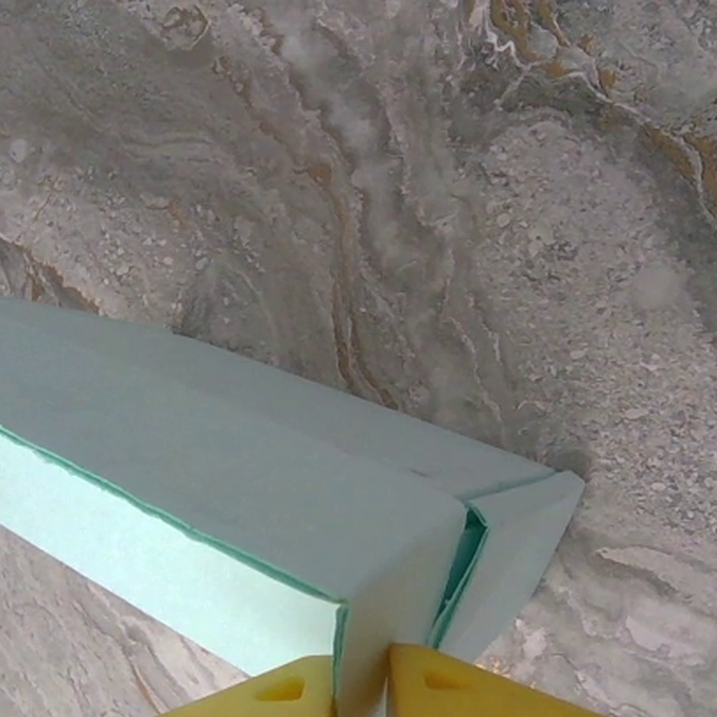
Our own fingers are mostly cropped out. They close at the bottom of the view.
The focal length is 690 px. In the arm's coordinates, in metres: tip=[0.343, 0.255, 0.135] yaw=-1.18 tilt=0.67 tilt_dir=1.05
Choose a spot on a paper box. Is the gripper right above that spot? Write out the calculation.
Paper box: at (280, 518)
Spot straight below the gripper: (364, 684)
Gap right in the picture ≈ -0.008 m
Gap up in the picture ≈ 0.023 m
Picture right, in the arm's axes = (cos(yaw), sin(yaw)) = (cos(-1.18), sin(-1.18)) = (0.381, -0.925)
Picture up, in the arm's axes = (-sin(yaw), cos(yaw)) = (0.925, 0.381)
Move = gap right × picture right + gap up × picture up = -0.008 × (0.381, -0.925) + 0.023 × (0.925, 0.381) = (0.018, 0.016) m
New position = tip + move = (0.343, 0.255) + (0.018, 0.016) = (0.361, 0.271) m
Length of the move = √(0.018² + 0.016²) = 0.024 m
Lined up (within 0.02 m)? 0.024 ≥ 0.02, so no
